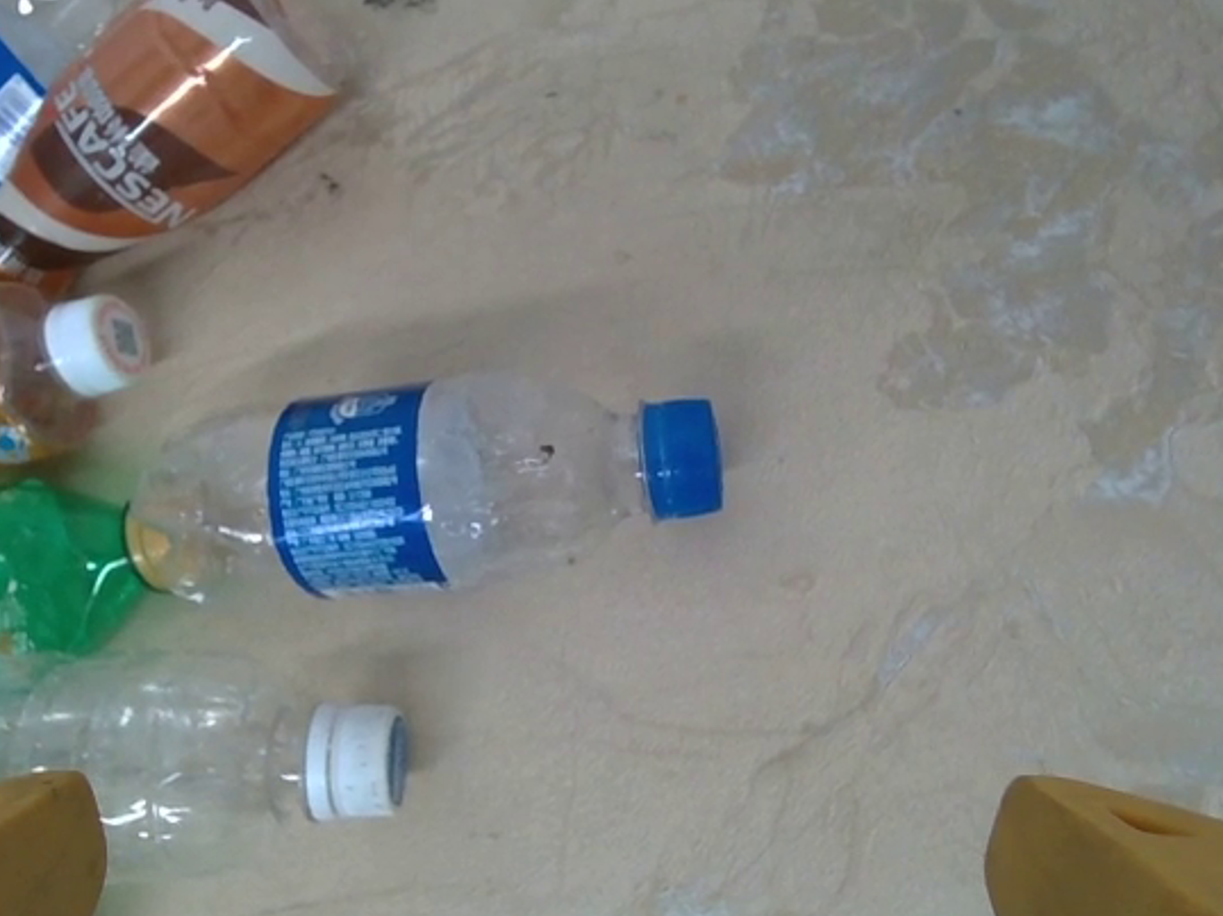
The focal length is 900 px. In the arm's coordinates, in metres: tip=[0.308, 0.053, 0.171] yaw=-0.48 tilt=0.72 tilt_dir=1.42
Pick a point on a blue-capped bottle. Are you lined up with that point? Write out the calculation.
Blue-capped bottle: at (430, 489)
Going straight down, the gripper lands at: (708, 732)
Offset right in the picture ≈ -0.059 m
Offset up in the picture ≈ 0.059 m
Picture right, in the arm's axes = (cos(yaw), sin(yaw)) = (cos(-0.48), sin(-0.48)) = (0.887, -0.462)
Picture up, in the arm's axes = (-sin(yaw), cos(yaw)) = (0.462, 0.887)
Move = offset right · picture right + offset up · picture up = -0.059 · (0.887, -0.462) + 0.059 · (0.462, 0.887) = (-0.025, 0.080) m
Goal = tip + move = (0.308, 0.053) + (-0.025, 0.080) = (0.283, 0.133) m
Length of the move = √((-0.025)² + 0.080²) = 0.084 m
Lined up (within 0.02 m)? 0.084 ≥ 0.02, so no
